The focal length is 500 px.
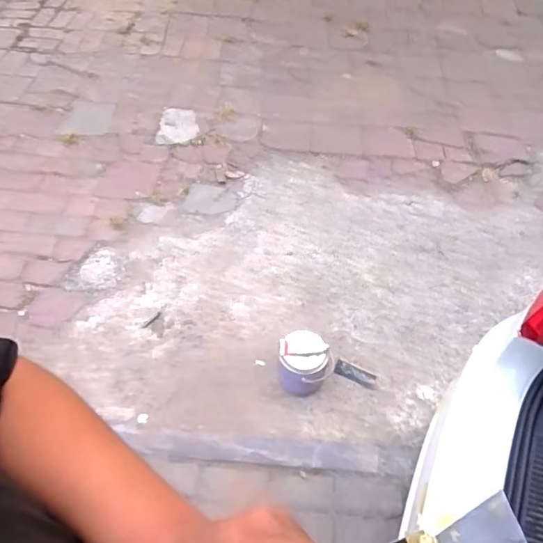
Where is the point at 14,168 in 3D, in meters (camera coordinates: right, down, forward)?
(-1.170, -0.467, 2.259)

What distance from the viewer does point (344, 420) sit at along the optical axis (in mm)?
1552

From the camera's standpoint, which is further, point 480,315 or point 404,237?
point 404,237

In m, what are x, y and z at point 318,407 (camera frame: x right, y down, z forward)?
(0.150, 0.435, 1.587)

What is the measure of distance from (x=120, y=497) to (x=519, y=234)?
6.846 ft

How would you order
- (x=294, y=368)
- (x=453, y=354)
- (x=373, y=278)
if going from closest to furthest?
(x=294, y=368) → (x=453, y=354) → (x=373, y=278)

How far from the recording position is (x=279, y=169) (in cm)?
231.3

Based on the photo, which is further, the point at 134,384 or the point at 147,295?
the point at 147,295

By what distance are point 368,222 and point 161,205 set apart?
0.896 m

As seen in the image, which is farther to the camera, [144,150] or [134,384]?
[144,150]

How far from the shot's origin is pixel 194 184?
2.223 metres

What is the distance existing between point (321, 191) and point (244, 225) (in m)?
0.407

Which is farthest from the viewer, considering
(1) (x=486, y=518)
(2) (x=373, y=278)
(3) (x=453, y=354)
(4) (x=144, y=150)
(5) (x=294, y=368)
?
(4) (x=144, y=150)

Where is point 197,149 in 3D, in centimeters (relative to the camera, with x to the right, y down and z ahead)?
(-35.8, -59.0, 239.9)

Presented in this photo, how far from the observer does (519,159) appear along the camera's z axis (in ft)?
7.613

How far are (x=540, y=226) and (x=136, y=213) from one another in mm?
1710

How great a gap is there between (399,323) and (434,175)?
846mm

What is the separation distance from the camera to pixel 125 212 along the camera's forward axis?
2115mm

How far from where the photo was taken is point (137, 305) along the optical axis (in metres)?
1.834

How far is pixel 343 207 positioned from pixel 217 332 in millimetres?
818

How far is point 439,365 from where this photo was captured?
168.5cm

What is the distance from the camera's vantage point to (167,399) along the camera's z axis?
1.601 m

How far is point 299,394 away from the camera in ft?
5.287
